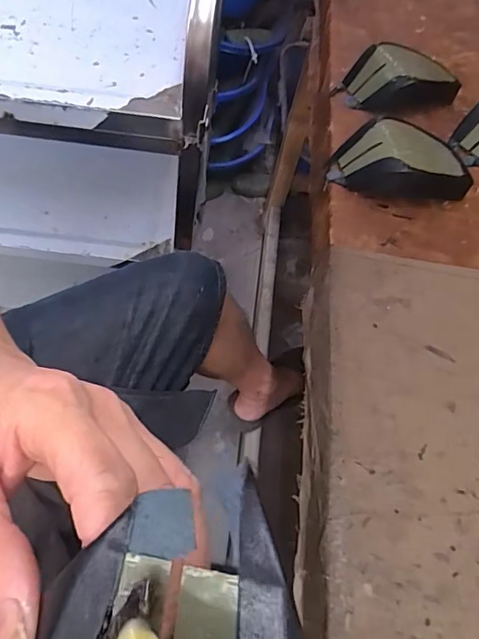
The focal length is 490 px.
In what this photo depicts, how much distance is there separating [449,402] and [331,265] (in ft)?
0.491

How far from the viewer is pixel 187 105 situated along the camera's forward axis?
48.1 centimetres

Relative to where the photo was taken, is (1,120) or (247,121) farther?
(247,121)

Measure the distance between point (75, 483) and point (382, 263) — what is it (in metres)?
0.383

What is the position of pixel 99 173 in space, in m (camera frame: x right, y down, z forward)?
(-0.225, -0.237, 0.748)

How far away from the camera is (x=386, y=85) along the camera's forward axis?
53.6 centimetres

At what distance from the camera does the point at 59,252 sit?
27.92 inches

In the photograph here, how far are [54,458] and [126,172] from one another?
26.07 inches

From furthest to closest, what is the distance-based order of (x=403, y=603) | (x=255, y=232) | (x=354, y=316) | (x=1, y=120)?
(x=255, y=232)
(x=1, y=120)
(x=354, y=316)
(x=403, y=603)

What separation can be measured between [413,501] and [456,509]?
3.1 centimetres

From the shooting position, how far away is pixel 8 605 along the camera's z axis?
0.476ft

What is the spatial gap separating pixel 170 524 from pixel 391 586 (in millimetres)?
276

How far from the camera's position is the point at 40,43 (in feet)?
1.682

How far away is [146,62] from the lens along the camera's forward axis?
51.5 centimetres

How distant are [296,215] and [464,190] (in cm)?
81.4

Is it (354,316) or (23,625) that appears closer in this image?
(23,625)

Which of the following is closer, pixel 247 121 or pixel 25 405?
pixel 25 405

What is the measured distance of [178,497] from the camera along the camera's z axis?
128 mm

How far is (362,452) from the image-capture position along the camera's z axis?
38.5cm

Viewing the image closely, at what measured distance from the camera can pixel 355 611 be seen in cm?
34.0

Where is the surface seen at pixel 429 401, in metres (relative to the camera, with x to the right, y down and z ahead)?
(0.149, 0.061, 0.411)

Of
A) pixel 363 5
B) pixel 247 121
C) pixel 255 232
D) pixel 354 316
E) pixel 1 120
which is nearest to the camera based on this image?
pixel 354 316

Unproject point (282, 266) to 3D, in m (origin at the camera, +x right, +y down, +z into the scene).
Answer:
(0.108, -0.147, 1.272)
